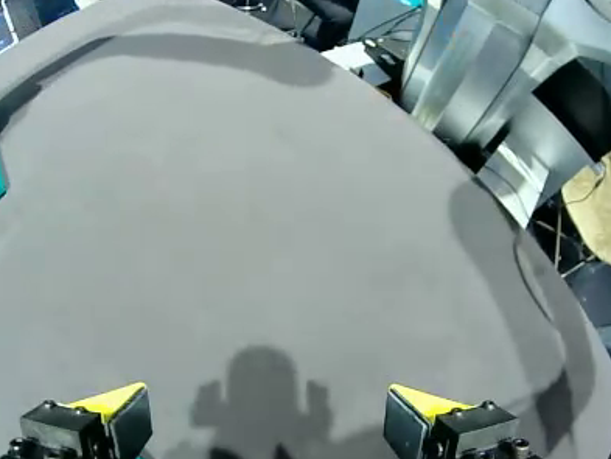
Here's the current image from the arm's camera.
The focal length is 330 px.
Input: Q: distance between pixel [473, 101] and pixel [58, 329]?
A: 0.50 m
B: 0.94 m
Output: B
Input: From this vantage point, how far off is pixel [303, 423]?
A: 0.28 m
B: 0.61 m
Output: A
Input: Compute the depth difference, pixel [350, 100] minus pixel [275, 240].
A: 0.28 m
B: 0.52 m
C: 0.16 m
Output: C
Input: Which is nearest the camera out of pixel [209, 428] and pixel [294, 77]?
A: pixel [209, 428]
B: pixel [294, 77]
Output: A
Input: How far from the camera would you say pixel [58, 329] is?
A: 0.09 m
B: 0.19 m
C: 0.14 m
D: 0.27 m
Output: D
Input: Say how far pixel [294, 77] is from pixel [303, 423].
A: 0.36 m
B: 0.53 m
C: 0.25 m
Output: B
Input: need distance pixel [275, 240] to pixel [350, 100]
A: 0.30 m
B: 0.99 m
C: 0.55 m
D: 0.17 m
Output: A
